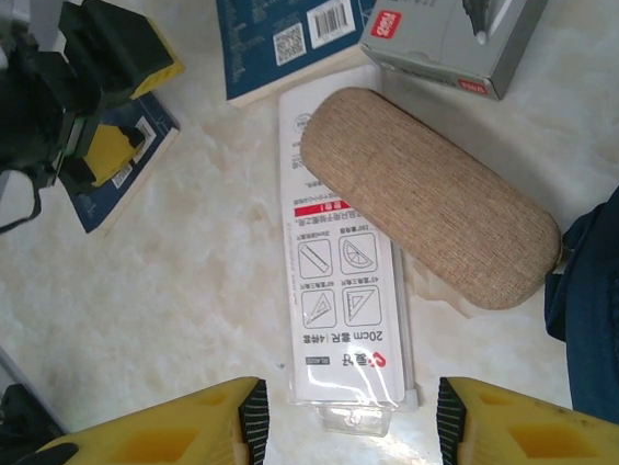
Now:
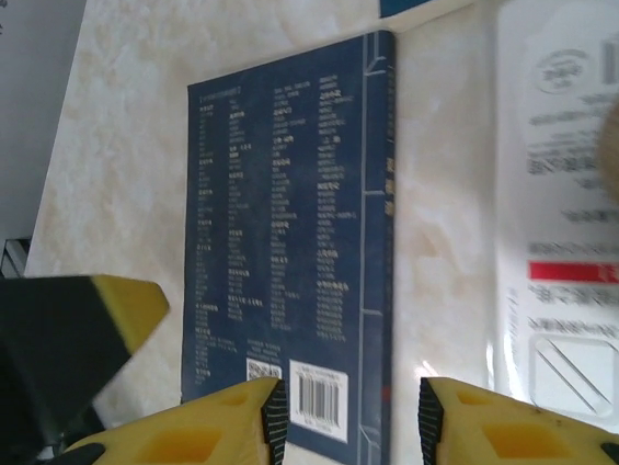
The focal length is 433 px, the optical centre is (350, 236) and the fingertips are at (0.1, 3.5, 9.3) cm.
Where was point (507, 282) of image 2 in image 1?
[286, 220]
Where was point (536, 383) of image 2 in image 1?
[301, 267]
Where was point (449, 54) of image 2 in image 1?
[264, 117]
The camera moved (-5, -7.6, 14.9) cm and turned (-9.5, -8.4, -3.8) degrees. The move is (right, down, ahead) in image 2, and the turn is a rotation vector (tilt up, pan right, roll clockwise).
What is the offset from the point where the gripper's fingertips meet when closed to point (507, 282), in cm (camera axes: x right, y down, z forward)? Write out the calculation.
Same point in image 1: (286, 220)
Lens distortion: small
Without the rotation = (286, 220) rotated by (9.5, 8.4, 3.8) degrees = (353, 145)
Parallax in x = 353 - 507 = -154 px
Pixels from centre = 353 - 350 = 3 px
Depth = (focal length * move right - pixels from centre * move ahead) / parallax = (433 * (-5) - 3 * 14.9) / (-154) = (-2165 - 44.7) / (-154) = -2209.7 / (-154) = 14.3 cm
Right of the camera = (x - centre x) * depth / focal length = (507 - 350) * 14.3 / 433 = 5.2 cm
Down from the camera = (y - centre y) * depth / focal length = (282 - 236) * 14.3 / 433 = 1.5 cm
Offset = (right, down, depth) - fingertips = (5.2, 1.5, 14.3) - (0.1, 3.5, 9.3) = (5.1, -2.0, 5.0) cm
Would closing now pinch that exact spot? no
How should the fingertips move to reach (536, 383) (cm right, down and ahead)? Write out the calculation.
Same point in image 1: (301, 267)
Lens distortion: small
Without the rotation = (301, 267) rotated by (9.5, 8.4, 3.8) degrees = (365, 194)
Parallax in y = 194 - 383 = -189 px
Pixels from centre = 194 - 236 = -42 px
Depth = (focal length * move down - pixels from centre * move ahead) / parallax = (433 * (-7.6) - (-42) * 14.9) / (-189) = (-3290.8 - (-625.8)) / (-189) = -2665 / (-189) = 14.1 cm
Right of the camera = (x - centre x) * depth / focal length = (536 - 350) * 14.1 / 433 = 6.1 cm
Down from the camera = (y - centre y) * depth / focal length = (383 - 236) * 14.1 / 433 = 4.8 cm
Offset = (right, down, depth) - fingertips = (6.1, 4.8, 14.1) - (0.1, 3.5, 9.3) = (6.0, 1.3, 4.8) cm
Would closing now pinch that exact spot? no
